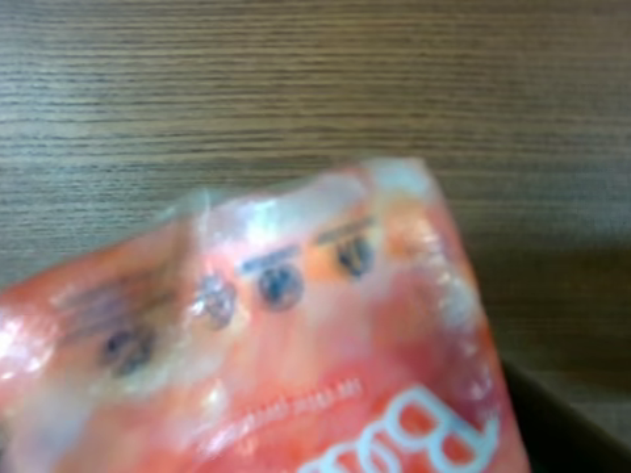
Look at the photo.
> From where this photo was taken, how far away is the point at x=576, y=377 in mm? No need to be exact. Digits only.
161
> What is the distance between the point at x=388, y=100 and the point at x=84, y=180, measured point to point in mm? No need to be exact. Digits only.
115
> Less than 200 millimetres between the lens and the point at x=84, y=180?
Yes
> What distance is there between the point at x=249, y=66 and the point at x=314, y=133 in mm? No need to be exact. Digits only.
34
